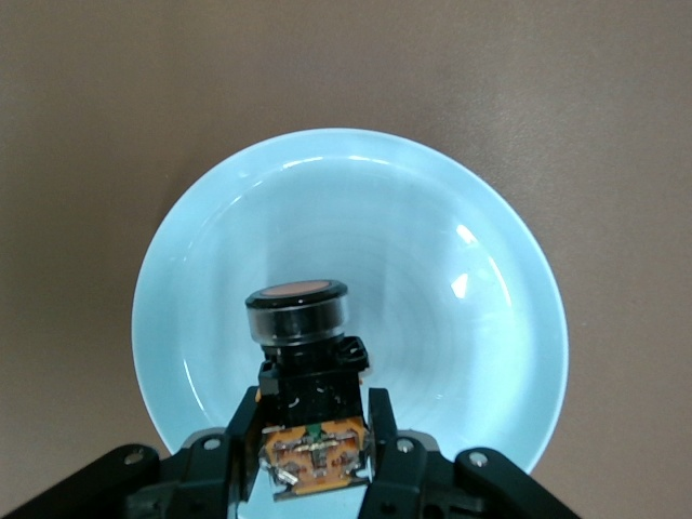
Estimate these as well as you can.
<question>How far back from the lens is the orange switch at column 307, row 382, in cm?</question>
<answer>about 13.6 centimeters</answer>
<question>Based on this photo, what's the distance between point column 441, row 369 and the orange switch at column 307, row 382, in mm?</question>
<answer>about 72 millimeters</answer>
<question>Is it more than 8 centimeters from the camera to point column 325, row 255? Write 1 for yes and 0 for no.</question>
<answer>1</answer>
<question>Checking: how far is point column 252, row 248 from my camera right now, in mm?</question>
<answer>about 186 millimeters</answer>
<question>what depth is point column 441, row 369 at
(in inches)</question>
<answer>about 7.2 inches</answer>
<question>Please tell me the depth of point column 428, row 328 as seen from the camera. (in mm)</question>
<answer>about 181 millimeters</answer>
